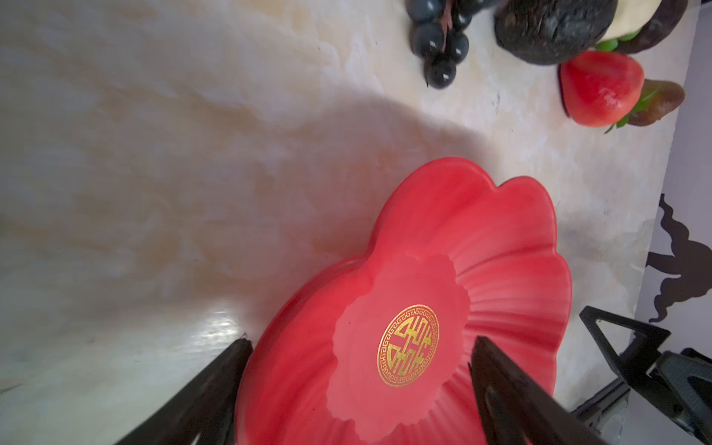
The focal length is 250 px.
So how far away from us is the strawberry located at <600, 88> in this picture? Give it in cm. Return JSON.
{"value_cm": 22.7}
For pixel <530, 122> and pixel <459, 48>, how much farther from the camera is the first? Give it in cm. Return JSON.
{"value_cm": 7.8}
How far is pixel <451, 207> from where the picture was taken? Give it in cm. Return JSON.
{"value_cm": 13.8}
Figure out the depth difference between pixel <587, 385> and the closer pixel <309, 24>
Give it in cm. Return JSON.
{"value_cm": 29.6}
